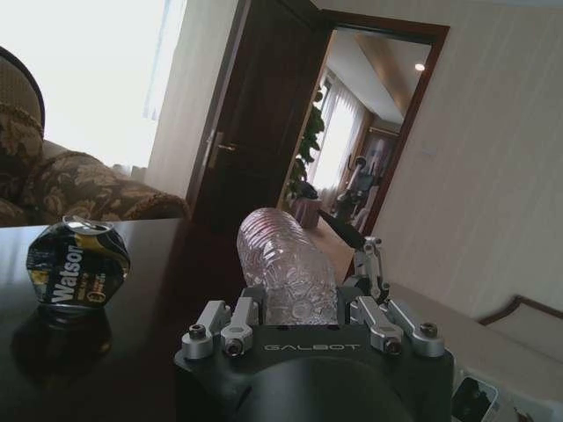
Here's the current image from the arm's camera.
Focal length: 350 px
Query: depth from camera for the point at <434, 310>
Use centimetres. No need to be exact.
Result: 199 cm
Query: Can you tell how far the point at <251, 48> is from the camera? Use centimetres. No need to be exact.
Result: 202 cm
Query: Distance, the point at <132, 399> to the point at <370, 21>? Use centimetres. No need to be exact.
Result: 260 cm
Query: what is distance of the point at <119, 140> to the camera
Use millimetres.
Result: 2625 mm
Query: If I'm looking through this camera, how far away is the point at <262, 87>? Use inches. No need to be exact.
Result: 87 in
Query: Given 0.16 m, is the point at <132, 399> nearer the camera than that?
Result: nope
